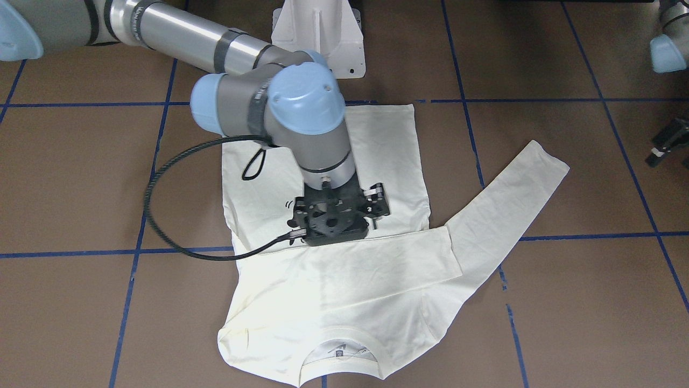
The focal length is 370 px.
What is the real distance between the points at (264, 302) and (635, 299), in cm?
80.2
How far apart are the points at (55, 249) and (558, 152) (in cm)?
122.0
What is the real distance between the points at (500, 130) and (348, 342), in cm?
66.5
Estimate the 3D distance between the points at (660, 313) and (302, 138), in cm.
88.9
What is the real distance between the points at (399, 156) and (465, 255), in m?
0.29
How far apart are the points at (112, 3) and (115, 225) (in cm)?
47.0
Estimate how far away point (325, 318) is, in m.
0.77
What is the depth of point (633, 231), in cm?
88.5
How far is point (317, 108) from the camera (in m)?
0.38
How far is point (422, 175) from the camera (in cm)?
91.6
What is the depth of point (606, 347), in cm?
77.1
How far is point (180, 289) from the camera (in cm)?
78.1
